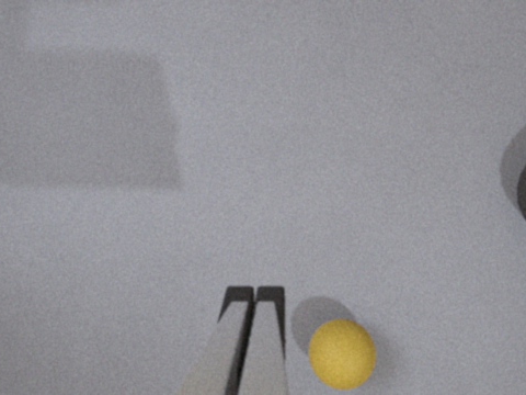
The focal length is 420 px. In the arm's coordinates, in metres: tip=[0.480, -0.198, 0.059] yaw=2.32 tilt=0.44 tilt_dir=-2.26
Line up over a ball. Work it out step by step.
Ball: pixel (341, 353)
Where the gripper would land: (296, 259)
Error right in the image ~ 0.027 m
Error up in the image ~ -0.046 m
Image right, in the arm's axes = (cos(yaw), sin(yaw)) = (cos(2.32), sin(2.32)) = (-0.681, 0.732)
Image up, in the arm's axes = (-sin(yaw), cos(yaw)) = (-0.732, -0.681)
Move = error right * image right + error up * image up = 0.027 * (-0.681, 0.732) + (-0.046) * (-0.732, -0.681) = (0.015, 0.051) m
New position = tip + move = (0.480, -0.198) + (0.015, 0.051) = (0.495, -0.147) m
Length of the move = sqrt(0.015**2 + 0.051**2) = 0.053 m
Already lined up (within 0.02 m)? 0.053 >= 0.02, so no
